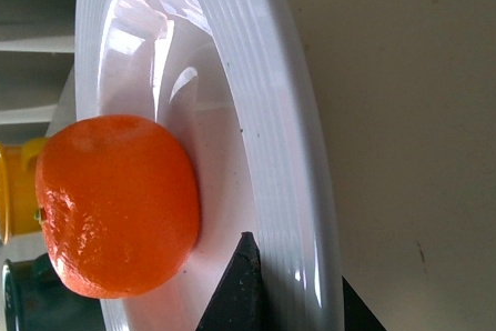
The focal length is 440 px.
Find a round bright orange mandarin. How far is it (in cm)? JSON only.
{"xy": [115, 180], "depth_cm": 14.6}
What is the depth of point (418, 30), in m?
0.105
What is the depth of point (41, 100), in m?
0.446
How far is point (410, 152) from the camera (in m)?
0.109
